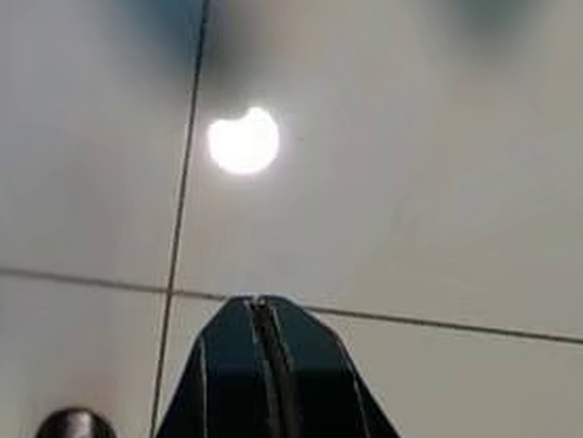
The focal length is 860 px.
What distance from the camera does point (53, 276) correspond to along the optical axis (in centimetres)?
66.4

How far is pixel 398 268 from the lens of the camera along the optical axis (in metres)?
0.716

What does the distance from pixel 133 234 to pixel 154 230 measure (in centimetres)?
1.7

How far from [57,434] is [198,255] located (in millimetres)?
175

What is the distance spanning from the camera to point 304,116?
0.726 metres

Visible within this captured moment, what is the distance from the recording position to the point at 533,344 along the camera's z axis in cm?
72.9

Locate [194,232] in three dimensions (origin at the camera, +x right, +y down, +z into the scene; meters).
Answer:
(-0.079, 0.011, 0.685)

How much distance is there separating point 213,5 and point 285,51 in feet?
0.242

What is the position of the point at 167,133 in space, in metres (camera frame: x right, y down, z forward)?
(-0.103, -0.070, 0.700)

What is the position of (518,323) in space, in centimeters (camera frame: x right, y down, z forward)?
(18.4, 8.5, 73.1)

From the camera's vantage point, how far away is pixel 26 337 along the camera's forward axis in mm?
649

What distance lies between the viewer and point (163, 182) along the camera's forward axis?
27.18 inches

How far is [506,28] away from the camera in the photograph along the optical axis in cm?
79.9

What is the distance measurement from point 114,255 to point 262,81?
193 millimetres

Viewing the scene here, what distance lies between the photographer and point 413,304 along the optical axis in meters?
0.714

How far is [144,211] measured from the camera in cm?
68.3

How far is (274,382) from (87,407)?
59.1cm
